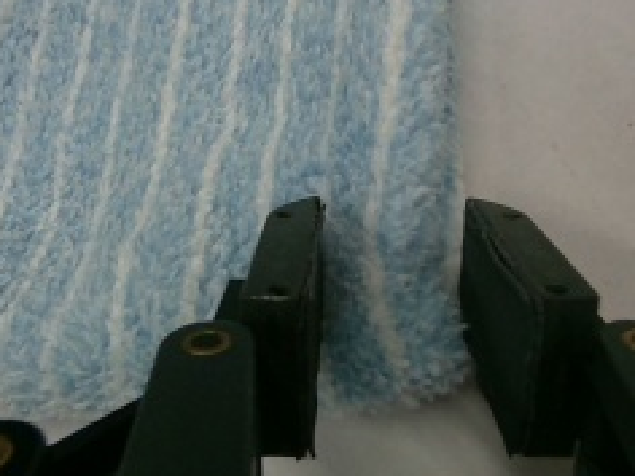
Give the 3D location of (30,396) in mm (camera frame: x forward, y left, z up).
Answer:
(103, 49, -27)

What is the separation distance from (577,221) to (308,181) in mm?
54

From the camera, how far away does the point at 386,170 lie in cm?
9.6

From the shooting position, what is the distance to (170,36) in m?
0.14

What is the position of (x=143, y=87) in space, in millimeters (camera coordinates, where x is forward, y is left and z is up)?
(137, 40, 35)

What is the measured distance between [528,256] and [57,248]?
9.8 cm

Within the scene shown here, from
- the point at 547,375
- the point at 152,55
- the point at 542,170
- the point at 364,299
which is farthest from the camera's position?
the point at 152,55

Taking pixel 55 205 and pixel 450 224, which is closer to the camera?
pixel 450 224

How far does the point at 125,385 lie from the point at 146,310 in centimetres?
1.2

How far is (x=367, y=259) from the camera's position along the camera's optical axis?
0.09 m

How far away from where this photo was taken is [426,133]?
0.316 feet

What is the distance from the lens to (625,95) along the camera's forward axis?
0.392 feet

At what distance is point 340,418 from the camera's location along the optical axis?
0.11 meters

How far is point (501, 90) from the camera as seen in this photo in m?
0.13

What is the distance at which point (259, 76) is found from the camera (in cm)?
12.8

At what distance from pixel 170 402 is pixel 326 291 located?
39 millimetres

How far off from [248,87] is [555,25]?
0.07 meters

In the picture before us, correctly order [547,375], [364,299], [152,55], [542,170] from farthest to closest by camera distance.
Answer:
1. [152,55]
2. [542,170]
3. [364,299]
4. [547,375]

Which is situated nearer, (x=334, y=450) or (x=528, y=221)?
(x=528, y=221)

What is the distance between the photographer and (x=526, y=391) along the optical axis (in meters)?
0.07

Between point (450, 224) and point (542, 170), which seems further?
point (542, 170)

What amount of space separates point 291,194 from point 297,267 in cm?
2.7

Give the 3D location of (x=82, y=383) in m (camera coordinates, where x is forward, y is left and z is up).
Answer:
(0.098, 0.038, -0.024)
